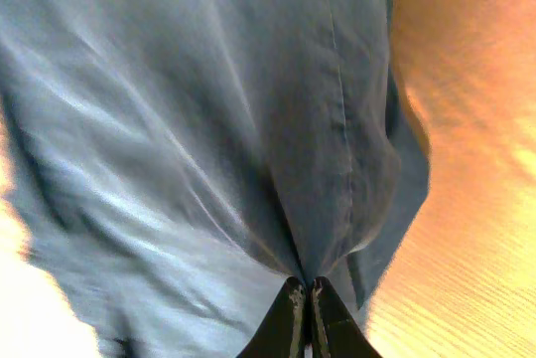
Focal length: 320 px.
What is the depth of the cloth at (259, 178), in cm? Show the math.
Physical size ≈ 33.4 cm
Endpoints: (15, 178), (427, 178)
Size in pixels = 427 - 15 = 412 px
Distance from the camera = focal length · physical size / size in pixels = 320 · 33.4 / 412 = 25.9 cm
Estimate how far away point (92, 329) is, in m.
0.29
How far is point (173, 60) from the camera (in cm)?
22.7
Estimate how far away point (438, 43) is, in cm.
22.2
